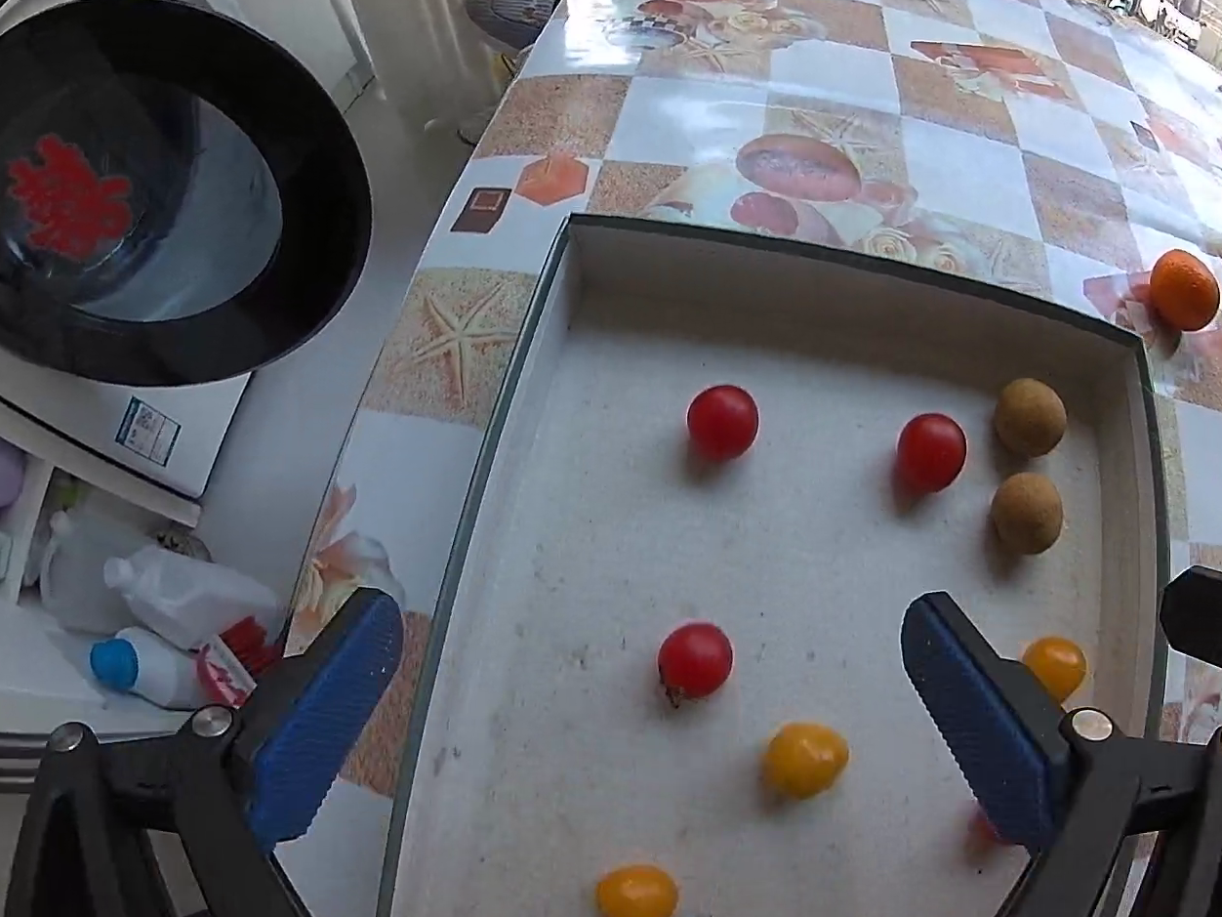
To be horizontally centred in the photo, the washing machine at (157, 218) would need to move right.
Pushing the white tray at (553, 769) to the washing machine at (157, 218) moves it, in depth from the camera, farther
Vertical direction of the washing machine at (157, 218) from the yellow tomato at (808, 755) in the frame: up
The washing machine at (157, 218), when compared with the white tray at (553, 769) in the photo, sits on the left.
